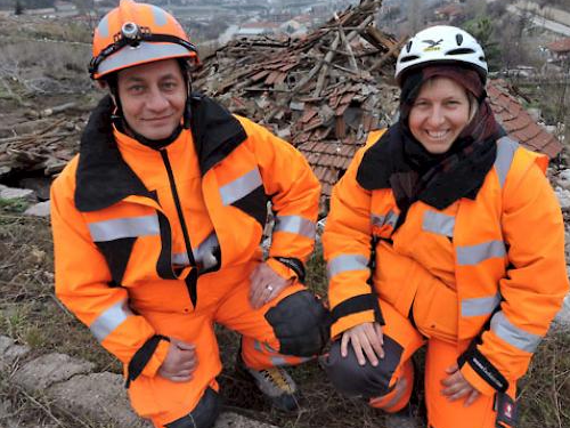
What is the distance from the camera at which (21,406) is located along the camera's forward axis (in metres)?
2.51

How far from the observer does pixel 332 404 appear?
2424 millimetres

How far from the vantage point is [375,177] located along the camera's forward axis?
2045 mm

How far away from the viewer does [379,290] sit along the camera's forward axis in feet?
7.49

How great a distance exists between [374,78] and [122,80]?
7763mm

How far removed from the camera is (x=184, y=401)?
217 cm

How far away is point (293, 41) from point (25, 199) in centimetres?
875

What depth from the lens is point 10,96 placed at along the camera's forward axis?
12697 mm

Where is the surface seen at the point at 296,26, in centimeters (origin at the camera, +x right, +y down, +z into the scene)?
(193, -2911, 6670)

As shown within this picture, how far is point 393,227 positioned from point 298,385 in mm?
1175

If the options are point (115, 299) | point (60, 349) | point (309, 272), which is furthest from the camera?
point (309, 272)

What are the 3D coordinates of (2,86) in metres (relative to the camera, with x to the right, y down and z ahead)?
(-9.15, -4.17, 14.67)

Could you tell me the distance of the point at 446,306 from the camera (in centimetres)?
201

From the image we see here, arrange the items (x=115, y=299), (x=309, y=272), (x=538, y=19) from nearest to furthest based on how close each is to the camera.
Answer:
(x=115, y=299), (x=309, y=272), (x=538, y=19)

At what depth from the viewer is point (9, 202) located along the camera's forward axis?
15.3ft

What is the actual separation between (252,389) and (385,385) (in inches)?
37.2

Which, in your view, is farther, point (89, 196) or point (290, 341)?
point (290, 341)

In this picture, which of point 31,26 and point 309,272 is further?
point 31,26

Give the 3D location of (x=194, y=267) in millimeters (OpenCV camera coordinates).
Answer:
(-439, 261, 2147)

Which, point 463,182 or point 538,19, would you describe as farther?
point 538,19

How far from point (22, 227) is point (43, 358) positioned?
6.03 feet

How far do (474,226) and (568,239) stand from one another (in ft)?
15.3

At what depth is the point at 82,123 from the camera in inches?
381
